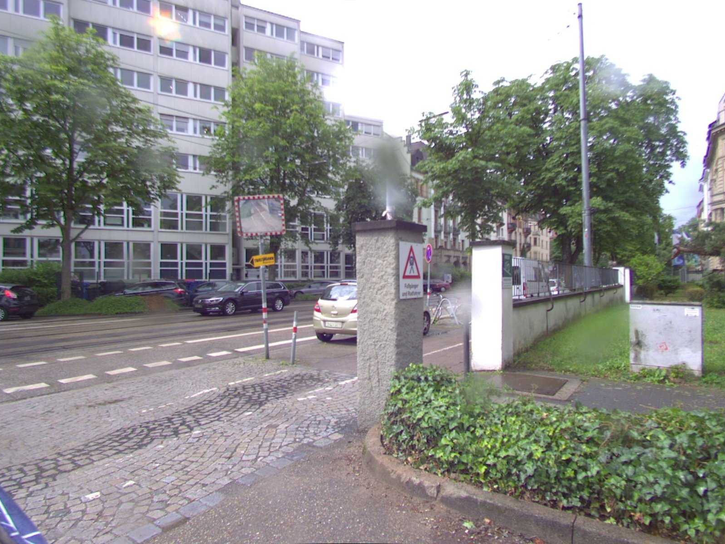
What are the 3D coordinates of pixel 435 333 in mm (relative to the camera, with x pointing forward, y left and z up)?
(13195, -2124, -1745)

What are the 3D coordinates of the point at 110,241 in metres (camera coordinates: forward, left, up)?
(31.94, 18.06, 2.08)

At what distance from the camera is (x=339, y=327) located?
10584mm

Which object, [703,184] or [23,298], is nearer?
[23,298]

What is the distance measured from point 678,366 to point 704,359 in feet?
0.97

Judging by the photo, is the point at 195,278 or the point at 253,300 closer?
the point at 253,300

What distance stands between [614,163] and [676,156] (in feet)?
19.4

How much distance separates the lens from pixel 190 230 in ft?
120

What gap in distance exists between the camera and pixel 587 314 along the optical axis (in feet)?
42.0

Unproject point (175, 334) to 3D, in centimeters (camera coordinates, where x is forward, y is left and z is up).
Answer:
(1291, 539, -176)

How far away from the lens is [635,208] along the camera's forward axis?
28.8 m

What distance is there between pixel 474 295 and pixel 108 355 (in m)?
7.60

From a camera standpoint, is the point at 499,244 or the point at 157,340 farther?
the point at 157,340

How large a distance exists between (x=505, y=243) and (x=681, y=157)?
100ft

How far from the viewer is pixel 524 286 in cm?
1991

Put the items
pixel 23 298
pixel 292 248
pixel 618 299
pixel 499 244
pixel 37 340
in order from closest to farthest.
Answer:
pixel 499 244
pixel 37 340
pixel 23 298
pixel 618 299
pixel 292 248

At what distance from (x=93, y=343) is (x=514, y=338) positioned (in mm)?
9795

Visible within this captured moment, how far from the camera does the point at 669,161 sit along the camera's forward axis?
30.2 m

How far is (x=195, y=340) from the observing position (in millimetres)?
11513

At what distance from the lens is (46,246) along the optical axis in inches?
1303

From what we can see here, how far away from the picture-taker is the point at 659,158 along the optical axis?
2923 centimetres

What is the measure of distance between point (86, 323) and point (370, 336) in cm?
1218

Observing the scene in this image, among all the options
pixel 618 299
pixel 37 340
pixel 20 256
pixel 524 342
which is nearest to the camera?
pixel 524 342
